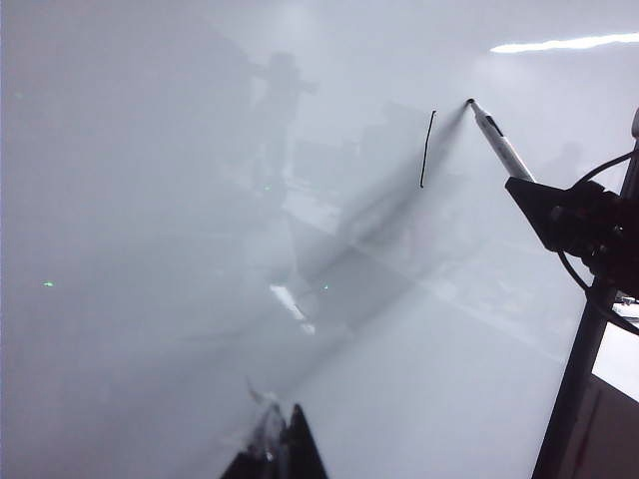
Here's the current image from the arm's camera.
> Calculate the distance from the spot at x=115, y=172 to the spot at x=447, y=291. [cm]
Approximately 31.9 centimeters.
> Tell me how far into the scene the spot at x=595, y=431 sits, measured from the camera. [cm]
Approximately 143.9 centimeters.
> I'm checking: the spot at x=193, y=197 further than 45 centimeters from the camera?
No.
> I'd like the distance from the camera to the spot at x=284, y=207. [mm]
Approximately 301 millimeters.
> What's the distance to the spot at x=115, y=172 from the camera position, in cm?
Approximately 23.4 centimeters.
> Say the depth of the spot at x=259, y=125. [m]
Approximately 0.273 meters.
